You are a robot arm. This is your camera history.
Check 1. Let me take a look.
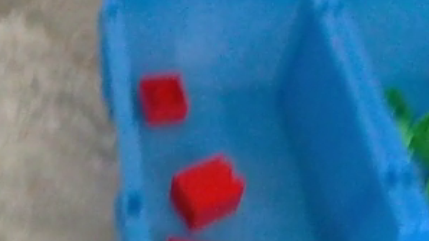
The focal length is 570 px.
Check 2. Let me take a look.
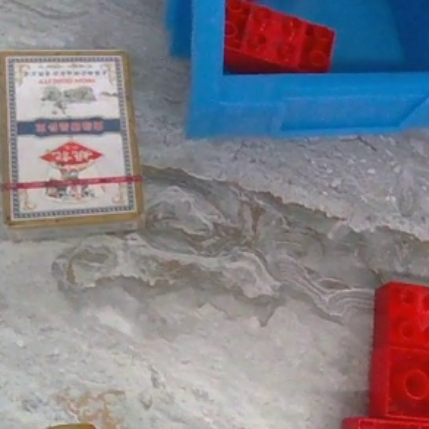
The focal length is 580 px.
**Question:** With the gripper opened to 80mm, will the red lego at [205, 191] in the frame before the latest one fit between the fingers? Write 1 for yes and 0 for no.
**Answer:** 1

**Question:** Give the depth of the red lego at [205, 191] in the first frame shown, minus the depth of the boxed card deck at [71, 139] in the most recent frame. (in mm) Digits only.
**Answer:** 119

